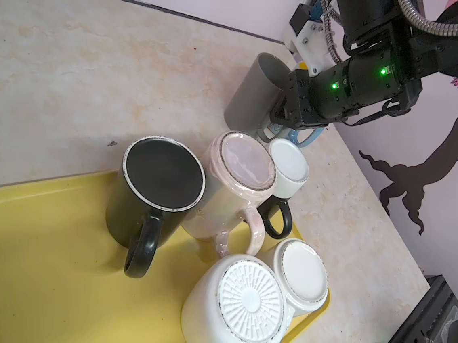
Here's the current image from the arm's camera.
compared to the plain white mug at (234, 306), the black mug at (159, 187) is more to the left in this shot.
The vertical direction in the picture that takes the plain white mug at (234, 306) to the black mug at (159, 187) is up.
